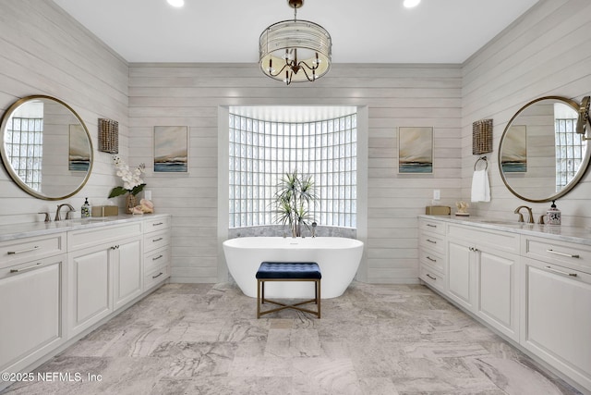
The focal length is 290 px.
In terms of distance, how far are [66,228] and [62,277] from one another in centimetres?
35

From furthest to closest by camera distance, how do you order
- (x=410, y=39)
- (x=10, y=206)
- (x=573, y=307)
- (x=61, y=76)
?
(x=410, y=39), (x=61, y=76), (x=10, y=206), (x=573, y=307)

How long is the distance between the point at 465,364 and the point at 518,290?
0.68 m

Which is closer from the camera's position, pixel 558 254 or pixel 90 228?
pixel 558 254

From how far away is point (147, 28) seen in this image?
3084mm

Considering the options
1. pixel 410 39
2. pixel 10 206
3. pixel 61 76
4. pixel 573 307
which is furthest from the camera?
pixel 410 39

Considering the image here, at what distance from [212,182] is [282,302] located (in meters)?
1.79

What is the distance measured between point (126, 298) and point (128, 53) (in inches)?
115

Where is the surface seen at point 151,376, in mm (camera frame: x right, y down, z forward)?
(-942, 1169, 1883)

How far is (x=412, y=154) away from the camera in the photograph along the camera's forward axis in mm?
3814

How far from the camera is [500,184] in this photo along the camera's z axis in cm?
310

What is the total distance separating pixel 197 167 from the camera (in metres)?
3.84

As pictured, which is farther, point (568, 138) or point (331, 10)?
point (331, 10)

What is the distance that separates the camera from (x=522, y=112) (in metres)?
2.78

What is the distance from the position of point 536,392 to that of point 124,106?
4.84m

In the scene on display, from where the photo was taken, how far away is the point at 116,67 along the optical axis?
3.62 m

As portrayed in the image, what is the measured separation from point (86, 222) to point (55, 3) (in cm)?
208

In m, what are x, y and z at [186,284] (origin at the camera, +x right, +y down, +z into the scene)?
(-1.44, 1.14, 3.78)

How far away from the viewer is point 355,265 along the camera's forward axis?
10.8 feet

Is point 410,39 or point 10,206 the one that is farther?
point 410,39

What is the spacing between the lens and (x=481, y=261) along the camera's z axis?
2564 millimetres

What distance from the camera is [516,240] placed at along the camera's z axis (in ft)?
7.11

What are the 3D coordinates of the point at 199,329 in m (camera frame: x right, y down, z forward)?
(-0.85, 1.16, 2.52)
